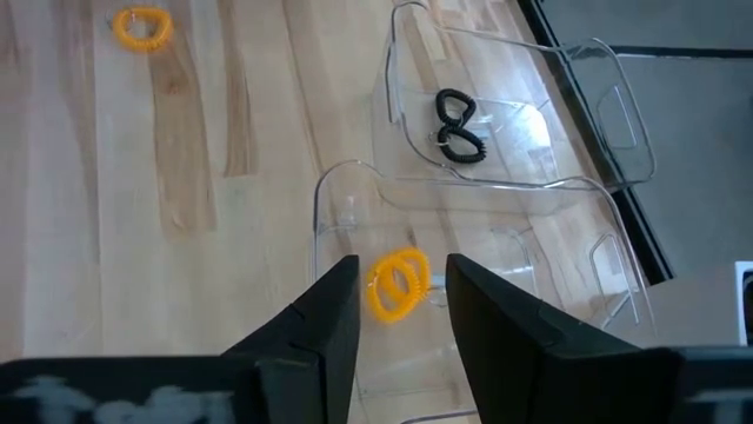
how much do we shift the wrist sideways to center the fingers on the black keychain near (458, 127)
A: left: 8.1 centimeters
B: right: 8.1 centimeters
B

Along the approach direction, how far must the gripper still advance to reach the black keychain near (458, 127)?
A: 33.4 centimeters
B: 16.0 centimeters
A

